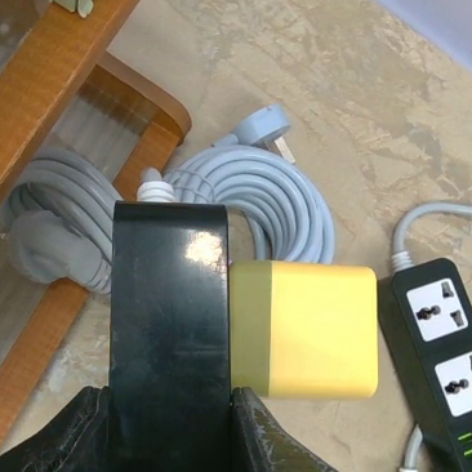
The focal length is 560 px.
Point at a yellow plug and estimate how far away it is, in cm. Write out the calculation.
Position in the image: (302, 306)
Endpoints: (303, 265), (303, 397)
Size in pixels = 397 - 265 = 132 px
Actual size ≈ 3.9 cm
Distance = focal length * actual size / size in pixels = 560 * 3.9 / 132 = 16.5 cm
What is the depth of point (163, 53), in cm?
35.4
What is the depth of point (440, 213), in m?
0.410
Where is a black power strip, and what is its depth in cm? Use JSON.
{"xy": [442, 361], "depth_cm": 34.8}
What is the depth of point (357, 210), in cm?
38.7
